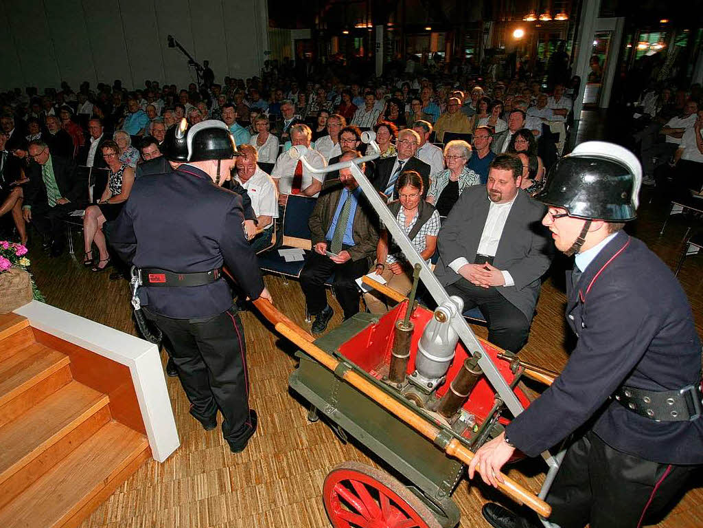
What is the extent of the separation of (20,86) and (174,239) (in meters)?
17.0

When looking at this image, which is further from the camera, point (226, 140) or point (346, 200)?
point (346, 200)

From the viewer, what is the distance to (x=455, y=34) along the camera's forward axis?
1836cm

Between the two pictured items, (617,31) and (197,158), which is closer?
(197,158)

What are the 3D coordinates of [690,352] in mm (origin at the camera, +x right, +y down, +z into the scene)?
(1138, 296, 1347)

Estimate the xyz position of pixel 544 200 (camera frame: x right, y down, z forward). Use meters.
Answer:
(0.65, -0.21, 1.35)

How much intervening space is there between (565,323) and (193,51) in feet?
53.2

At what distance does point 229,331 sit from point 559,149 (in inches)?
268

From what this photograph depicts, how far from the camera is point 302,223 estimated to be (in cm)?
417

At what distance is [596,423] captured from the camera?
62.3 inches

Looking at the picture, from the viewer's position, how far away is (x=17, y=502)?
6.78 ft

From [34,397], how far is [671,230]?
290 inches

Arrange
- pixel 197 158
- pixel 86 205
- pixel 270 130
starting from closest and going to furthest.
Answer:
1. pixel 197 158
2. pixel 86 205
3. pixel 270 130

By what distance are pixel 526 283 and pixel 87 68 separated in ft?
55.9

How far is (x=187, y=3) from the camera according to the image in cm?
1445

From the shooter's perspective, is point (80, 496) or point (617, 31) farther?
point (617, 31)

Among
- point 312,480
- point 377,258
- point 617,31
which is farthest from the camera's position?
point 617,31

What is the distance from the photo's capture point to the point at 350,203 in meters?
3.64

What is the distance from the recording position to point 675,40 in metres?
14.4

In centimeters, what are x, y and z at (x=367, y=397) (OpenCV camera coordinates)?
(6, 54, 161)

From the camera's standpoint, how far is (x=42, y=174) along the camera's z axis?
5051 mm

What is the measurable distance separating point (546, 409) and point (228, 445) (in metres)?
2.09

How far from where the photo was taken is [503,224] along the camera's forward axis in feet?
9.75
